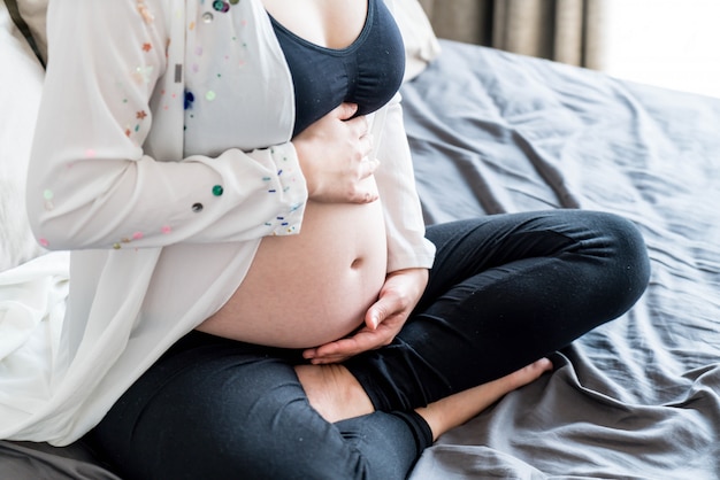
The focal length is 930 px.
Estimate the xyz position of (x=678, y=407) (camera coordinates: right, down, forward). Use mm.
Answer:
(403, 212, 1180)

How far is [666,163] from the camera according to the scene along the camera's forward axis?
5.78 feet

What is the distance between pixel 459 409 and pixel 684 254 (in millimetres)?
543

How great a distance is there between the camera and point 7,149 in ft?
4.30

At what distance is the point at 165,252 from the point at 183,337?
113mm

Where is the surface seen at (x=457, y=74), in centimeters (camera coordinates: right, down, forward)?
(22, -38, 212)

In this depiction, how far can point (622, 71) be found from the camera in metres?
2.80

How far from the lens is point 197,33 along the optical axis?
0.93m

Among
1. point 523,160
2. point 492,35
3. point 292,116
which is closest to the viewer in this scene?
point 292,116

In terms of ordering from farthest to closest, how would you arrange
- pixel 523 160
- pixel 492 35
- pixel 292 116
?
pixel 492 35, pixel 523 160, pixel 292 116

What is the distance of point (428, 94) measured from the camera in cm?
203

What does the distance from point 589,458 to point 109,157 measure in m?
0.64

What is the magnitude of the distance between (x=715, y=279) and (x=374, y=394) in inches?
24.8

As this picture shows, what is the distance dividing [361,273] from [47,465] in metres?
0.42

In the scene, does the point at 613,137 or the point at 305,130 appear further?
the point at 613,137

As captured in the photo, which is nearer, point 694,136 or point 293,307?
point 293,307

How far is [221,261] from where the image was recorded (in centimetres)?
101

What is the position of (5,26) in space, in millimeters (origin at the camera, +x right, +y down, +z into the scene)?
(-559, -336, 1468)

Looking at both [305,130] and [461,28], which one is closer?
[305,130]

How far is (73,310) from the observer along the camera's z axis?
107 cm

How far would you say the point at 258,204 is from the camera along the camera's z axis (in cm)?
98

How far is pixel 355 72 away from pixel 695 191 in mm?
856

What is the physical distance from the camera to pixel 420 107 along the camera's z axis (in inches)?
77.3
